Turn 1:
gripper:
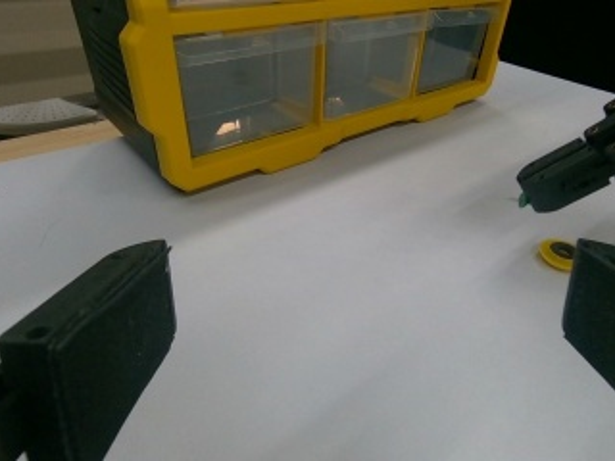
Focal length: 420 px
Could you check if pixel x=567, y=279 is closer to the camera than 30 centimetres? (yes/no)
yes
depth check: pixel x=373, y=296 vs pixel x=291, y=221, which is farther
pixel x=291, y=221
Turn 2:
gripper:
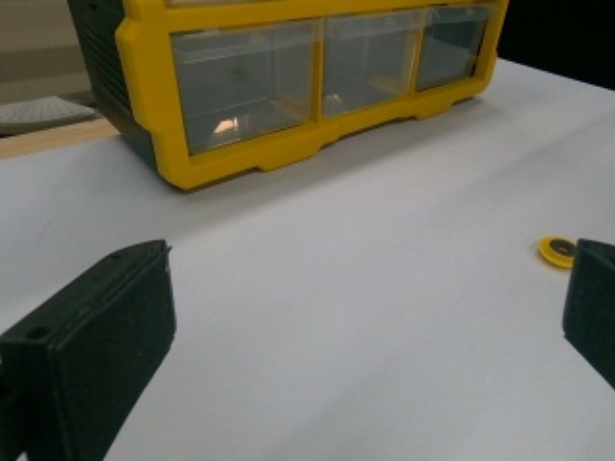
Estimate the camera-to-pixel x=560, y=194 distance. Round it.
approx. 32 centimetres
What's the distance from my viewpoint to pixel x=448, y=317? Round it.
approx. 22 centimetres
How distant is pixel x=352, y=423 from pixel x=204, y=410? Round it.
approx. 6 centimetres
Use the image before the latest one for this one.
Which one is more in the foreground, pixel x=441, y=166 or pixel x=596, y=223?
pixel x=596, y=223
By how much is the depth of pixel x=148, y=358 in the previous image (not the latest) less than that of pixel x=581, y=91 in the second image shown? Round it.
45 centimetres
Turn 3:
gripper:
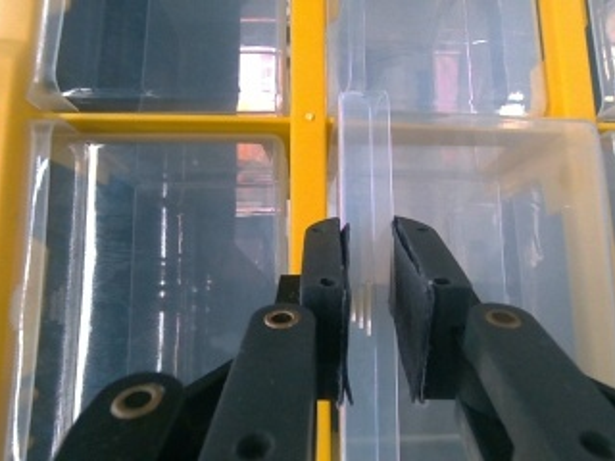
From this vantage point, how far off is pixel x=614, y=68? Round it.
approx. 14 centimetres
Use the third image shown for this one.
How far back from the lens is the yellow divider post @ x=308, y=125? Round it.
approx. 14 centimetres
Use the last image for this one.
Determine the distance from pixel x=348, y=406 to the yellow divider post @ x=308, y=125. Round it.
approx. 9 centimetres
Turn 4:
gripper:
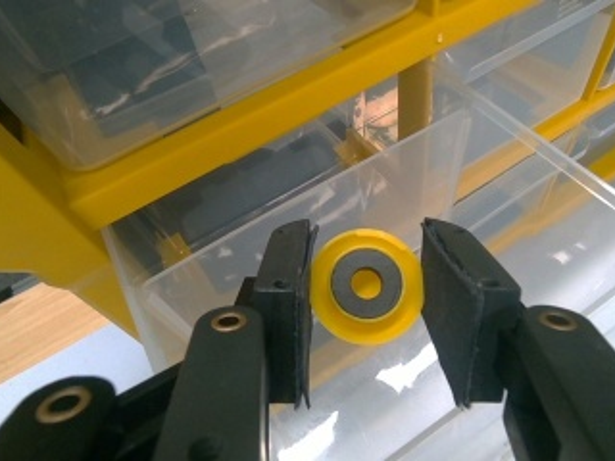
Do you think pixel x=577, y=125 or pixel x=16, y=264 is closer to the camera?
pixel x=16, y=264
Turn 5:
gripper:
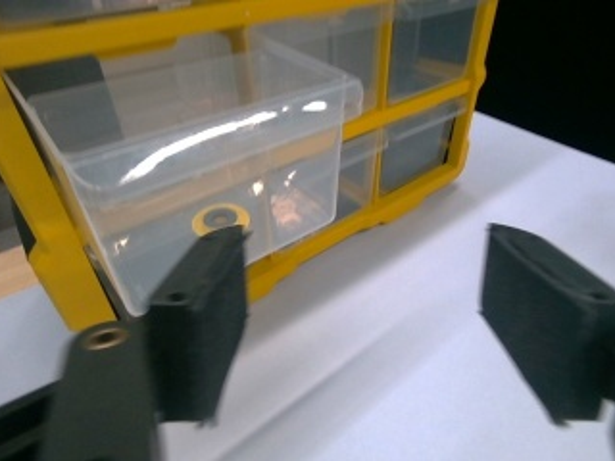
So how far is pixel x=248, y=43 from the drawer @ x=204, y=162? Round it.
approx. 12 centimetres
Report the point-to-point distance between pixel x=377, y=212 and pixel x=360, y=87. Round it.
approx. 23 centimetres
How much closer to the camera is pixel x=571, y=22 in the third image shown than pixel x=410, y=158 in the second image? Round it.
22 centimetres
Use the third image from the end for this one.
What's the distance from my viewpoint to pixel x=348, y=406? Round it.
approx. 9 centimetres
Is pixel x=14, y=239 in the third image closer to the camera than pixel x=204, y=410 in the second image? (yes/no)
yes
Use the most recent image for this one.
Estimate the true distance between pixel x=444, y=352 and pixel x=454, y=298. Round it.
approx. 6 centimetres
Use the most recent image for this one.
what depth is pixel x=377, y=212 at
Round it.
approx. 40 centimetres
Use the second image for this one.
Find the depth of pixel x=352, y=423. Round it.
approx. 17 centimetres
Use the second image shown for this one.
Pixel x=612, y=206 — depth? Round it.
approx. 31 centimetres
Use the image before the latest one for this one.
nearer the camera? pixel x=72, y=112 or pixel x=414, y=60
pixel x=72, y=112
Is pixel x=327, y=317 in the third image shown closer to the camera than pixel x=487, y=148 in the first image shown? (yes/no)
yes
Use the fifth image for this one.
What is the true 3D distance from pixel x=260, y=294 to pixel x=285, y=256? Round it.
approx. 4 centimetres
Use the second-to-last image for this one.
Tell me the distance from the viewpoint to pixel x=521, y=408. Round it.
approx. 7 centimetres
